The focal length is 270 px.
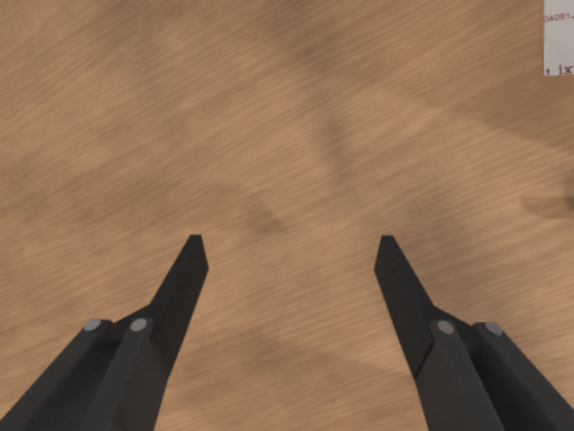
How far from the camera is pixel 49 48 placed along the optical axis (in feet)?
0.624

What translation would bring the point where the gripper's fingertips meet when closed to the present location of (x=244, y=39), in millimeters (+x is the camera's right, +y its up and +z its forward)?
(-28, 128, 30)

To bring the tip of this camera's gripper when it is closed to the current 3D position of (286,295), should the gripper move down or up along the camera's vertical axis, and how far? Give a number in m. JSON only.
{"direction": "down", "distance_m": 0.033}

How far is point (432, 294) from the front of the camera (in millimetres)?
161

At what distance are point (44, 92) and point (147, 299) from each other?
0.165 meters

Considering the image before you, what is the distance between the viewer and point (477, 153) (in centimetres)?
15.1

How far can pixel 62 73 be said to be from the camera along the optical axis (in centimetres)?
19.0

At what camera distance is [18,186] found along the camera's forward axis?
204 millimetres

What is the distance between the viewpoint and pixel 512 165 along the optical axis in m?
0.149

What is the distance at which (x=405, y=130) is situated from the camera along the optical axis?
15.6 cm

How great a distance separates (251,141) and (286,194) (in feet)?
0.132

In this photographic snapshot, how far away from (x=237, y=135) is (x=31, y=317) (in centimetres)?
21.6

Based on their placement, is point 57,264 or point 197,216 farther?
point 57,264

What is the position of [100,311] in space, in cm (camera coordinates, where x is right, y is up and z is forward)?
(-13.9, -7.1, 20.1)

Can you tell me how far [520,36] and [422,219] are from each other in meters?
0.108

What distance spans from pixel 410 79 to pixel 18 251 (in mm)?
302

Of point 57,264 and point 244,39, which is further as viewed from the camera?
point 57,264

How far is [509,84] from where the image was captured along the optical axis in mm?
146

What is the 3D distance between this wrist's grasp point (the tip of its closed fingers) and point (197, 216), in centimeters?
7.8

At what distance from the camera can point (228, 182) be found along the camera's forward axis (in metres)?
0.177

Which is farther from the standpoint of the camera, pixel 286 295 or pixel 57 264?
pixel 57 264

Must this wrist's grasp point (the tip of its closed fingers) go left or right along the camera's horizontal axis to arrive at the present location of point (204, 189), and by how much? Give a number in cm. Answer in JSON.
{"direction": "left", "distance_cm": 5.7}

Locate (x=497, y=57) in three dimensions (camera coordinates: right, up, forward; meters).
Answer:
(0.113, 0.085, 0.146)

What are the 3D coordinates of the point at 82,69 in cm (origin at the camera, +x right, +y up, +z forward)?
(-14.2, 10.1, 18.7)

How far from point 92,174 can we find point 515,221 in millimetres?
271
